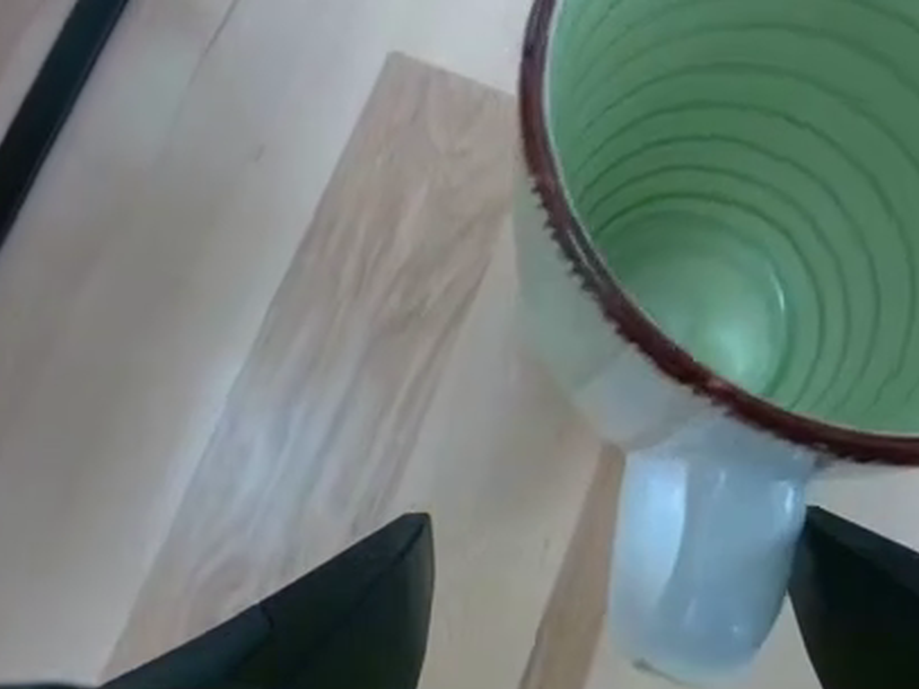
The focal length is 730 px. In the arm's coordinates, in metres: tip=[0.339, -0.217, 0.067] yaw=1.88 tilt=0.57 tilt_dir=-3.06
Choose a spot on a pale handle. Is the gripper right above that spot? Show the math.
Pale handle: at (714, 550)
Spot straight below the gripper: (538, 552)
Gap right in the picture ≈ 0.013 m
Gap up in the picture ≈ -0.001 m
Picture right, in the arm's axes = (cos(yaw), sin(yaw)) = (cos(1.88), sin(1.88)) = (-0.304, 0.953)
Picture up, in the arm's axes = (-sin(yaw), cos(yaw)) = (-0.953, -0.304)
Move = gap right × picture right + gap up × picture up = 0.013 × (-0.304, 0.953) + (-0.001) × (-0.953, -0.304) = (-0.003, 0.013) m
New position = tip + move = (0.339, -0.217) + (-0.003, 0.013) = (0.336, -0.204) m
Distance to move = √((-0.003)² + 0.013²) = 0.013 m
Lined up (within 0.02 m)? 0.013 < 0.02, so yes
